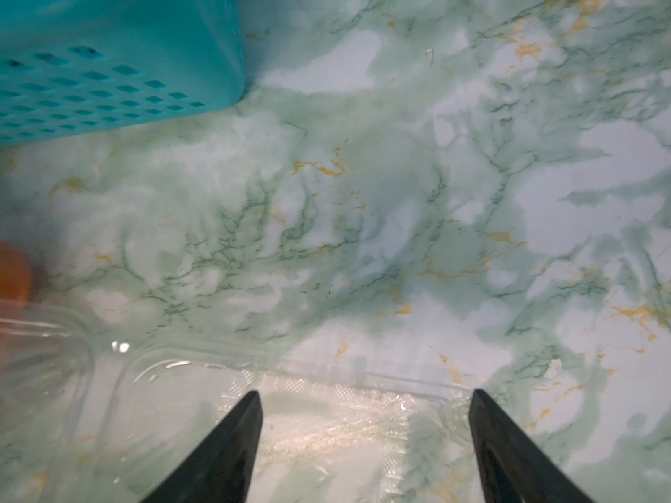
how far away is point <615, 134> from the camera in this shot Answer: 14.2 centimeters
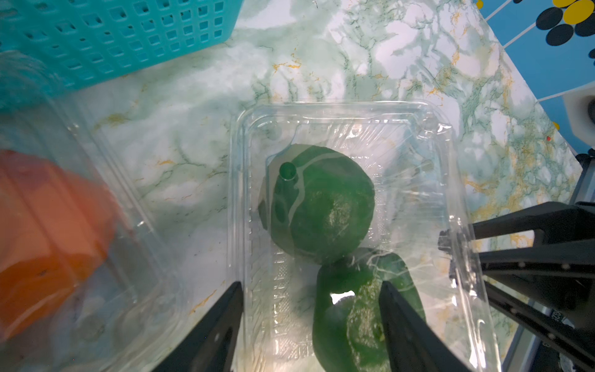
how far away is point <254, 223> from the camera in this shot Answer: 16.0 centimeters
